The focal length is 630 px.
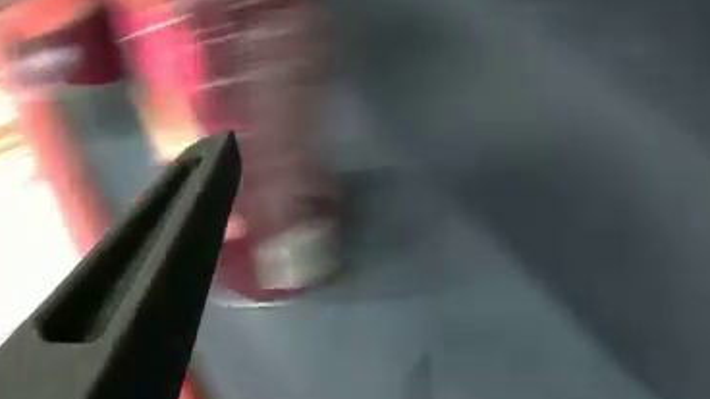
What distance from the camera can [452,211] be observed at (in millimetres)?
338

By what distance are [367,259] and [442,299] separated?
0.139ft

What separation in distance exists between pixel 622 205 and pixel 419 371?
150 millimetres

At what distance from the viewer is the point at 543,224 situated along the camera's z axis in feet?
1.08

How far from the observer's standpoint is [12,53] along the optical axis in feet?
1.05

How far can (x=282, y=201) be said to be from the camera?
0.875 ft

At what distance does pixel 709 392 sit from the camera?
267mm

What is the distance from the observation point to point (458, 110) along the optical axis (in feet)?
1.27

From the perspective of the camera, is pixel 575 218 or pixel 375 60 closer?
pixel 575 218

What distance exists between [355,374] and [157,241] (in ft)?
0.64

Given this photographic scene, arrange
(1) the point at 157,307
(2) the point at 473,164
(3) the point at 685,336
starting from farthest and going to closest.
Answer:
(2) the point at 473,164 > (3) the point at 685,336 > (1) the point at 157,307

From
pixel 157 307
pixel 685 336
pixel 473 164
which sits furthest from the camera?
pixel 473 164

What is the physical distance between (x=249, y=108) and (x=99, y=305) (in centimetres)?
15.0

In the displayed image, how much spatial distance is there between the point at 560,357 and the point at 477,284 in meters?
0.05

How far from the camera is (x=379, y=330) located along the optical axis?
0.29 m

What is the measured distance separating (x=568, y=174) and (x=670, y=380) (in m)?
0.12

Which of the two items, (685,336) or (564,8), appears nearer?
(685,336)

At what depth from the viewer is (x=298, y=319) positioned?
0.967 feet

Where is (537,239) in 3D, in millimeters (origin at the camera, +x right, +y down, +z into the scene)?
(94, 21, 324)

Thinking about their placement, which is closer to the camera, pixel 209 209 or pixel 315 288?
pixel 209 209

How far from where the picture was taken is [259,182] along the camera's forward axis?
0.837 feet

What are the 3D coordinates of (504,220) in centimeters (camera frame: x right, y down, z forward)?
(7.9, 1.1, 33.3)

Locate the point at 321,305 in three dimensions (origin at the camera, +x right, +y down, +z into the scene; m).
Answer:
(-0.015, 0.048, 0.299)
